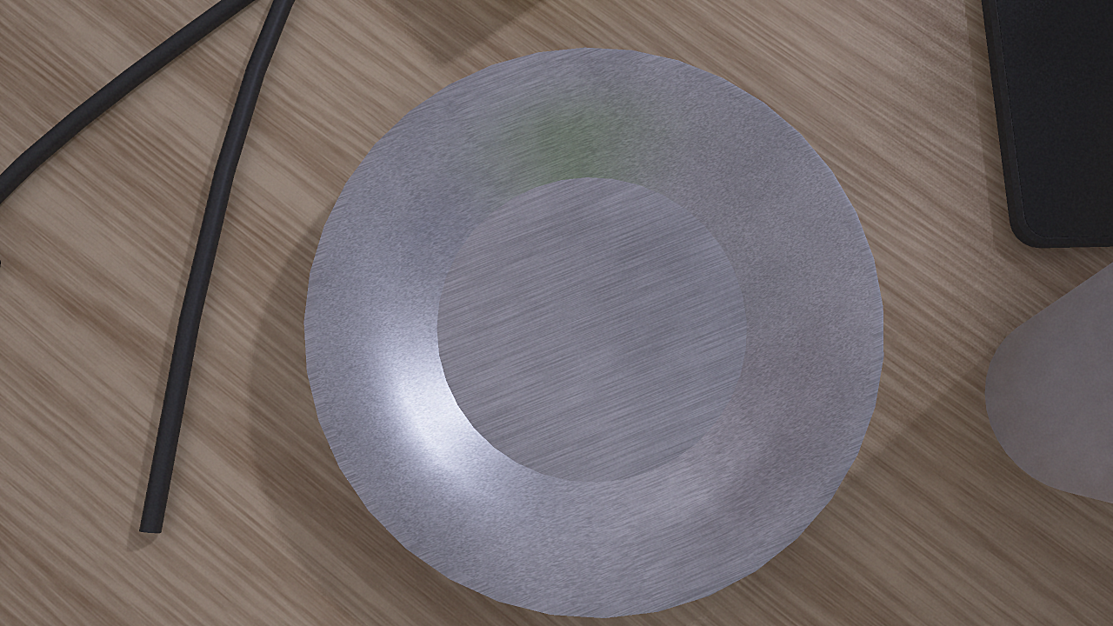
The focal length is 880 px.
Seen from the camera, point (x=682, y=203) lies at a depth of 31.0 cm.
Point (x=417, y=507) is at a depth of 27.6 cm.
The estimated depth of the plate at (x=594, y=332) from the camera is 30.1 cm.
Seen from the camera, point (x=887, y=376) lies at a depth of 30.2 cm.
The range from the camera to point (x=563, y=571) is 27.3 cm.
Measured point to point, the plate at (x=594, y=332) and point (x=563, y=571) are 7.9 cm apart.
